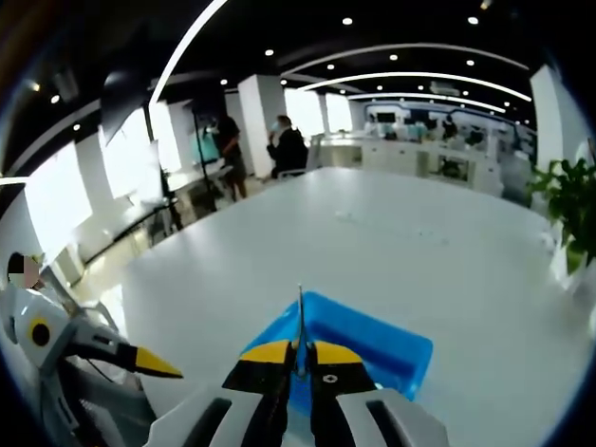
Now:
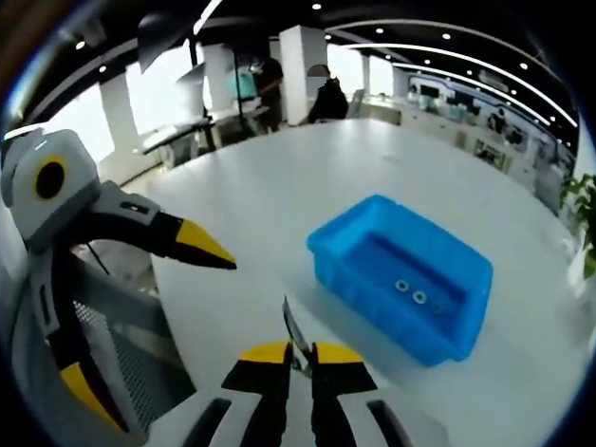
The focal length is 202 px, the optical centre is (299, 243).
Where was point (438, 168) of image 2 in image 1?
[393, 214]
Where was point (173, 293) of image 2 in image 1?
[155, 387]
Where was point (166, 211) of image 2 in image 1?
[139, 305]
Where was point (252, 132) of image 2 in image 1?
[219, 192]
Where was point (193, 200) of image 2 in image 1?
[160, 294]
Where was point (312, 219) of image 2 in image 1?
[260, 314]
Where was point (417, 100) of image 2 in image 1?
[375, 129]
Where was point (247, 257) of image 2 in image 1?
[207, 357]
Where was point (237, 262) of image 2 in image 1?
[200, 361]
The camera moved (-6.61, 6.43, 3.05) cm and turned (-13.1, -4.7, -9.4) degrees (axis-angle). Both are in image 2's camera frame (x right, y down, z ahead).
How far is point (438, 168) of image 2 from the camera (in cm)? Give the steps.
Same point in image 1: (393, 214)
Lens distortion: too large to triangulate
Estimated depth ≈ 43.6 cm
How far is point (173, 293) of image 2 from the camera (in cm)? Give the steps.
Same point in image 1: (155, 387)
Lens distortion: too large to triangulate
Estimated depth ≈ 20.4 cm
